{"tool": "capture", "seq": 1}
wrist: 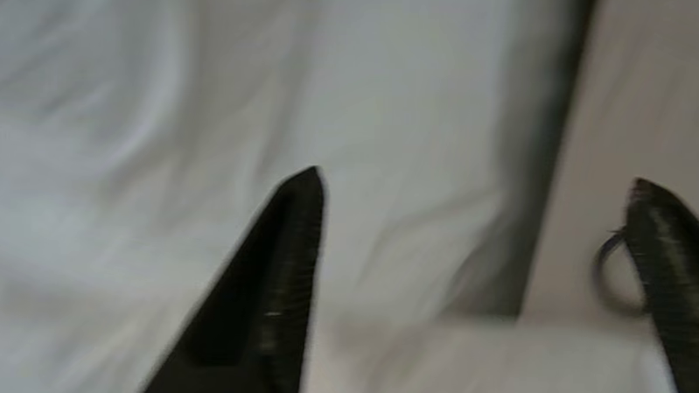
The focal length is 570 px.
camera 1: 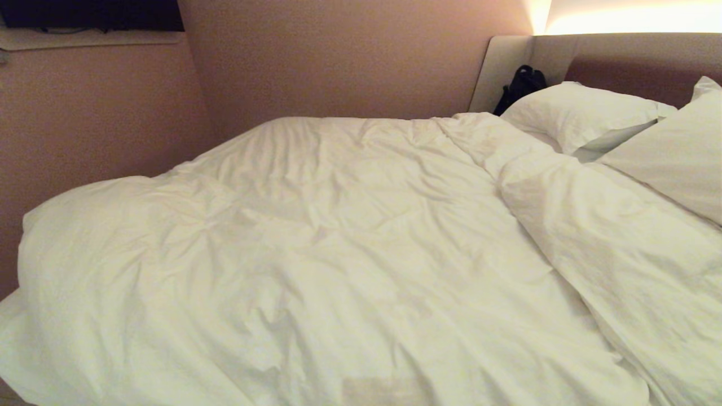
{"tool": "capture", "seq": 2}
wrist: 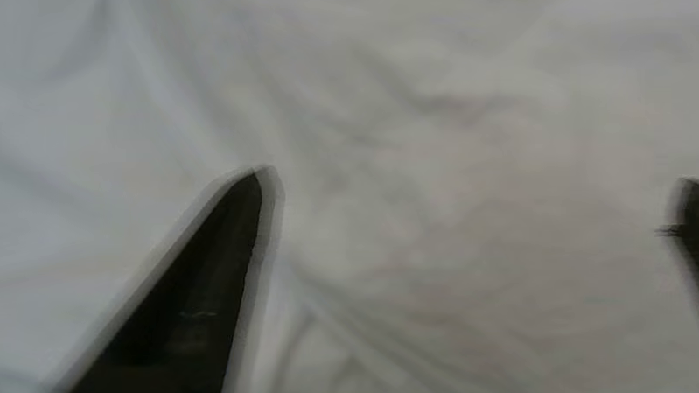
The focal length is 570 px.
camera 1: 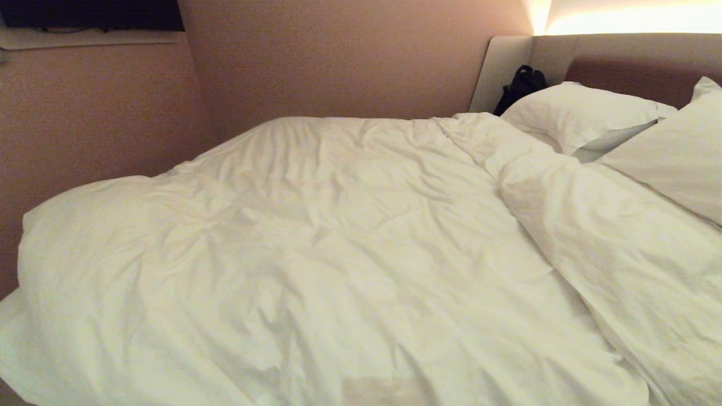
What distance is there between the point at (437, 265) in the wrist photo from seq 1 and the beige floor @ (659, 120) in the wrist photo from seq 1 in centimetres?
18.9
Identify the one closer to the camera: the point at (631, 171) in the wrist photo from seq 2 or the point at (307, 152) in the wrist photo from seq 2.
point at (631, 171) in the wrist photo from seq 2
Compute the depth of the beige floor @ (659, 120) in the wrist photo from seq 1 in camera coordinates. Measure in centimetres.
37.2
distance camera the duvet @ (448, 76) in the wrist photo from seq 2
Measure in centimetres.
23.5
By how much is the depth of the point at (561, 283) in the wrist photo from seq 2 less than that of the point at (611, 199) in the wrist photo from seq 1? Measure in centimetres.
15.6
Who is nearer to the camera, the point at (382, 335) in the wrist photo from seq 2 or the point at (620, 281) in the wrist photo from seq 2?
point at (620, 281) in the wrist photo from seq 2
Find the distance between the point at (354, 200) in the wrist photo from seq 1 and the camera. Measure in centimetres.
37.4
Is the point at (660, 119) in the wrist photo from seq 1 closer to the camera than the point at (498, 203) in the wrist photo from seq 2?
no
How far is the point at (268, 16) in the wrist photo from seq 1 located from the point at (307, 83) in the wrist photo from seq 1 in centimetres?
4.8
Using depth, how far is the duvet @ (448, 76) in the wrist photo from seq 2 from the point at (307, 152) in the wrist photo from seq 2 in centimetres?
7.2
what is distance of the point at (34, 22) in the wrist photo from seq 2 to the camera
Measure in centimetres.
38.1
